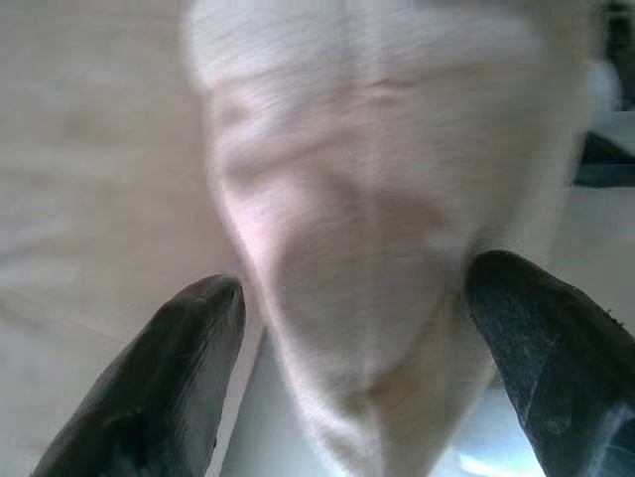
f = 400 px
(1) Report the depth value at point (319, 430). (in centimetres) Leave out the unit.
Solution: 10.4
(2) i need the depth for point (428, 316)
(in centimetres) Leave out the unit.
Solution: 9.8
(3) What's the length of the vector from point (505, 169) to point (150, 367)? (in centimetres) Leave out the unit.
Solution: 8.7
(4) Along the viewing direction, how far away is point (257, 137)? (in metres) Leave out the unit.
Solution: 0.096
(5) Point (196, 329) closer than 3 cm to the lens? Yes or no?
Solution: no
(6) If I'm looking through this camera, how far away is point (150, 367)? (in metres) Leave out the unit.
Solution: 0.063
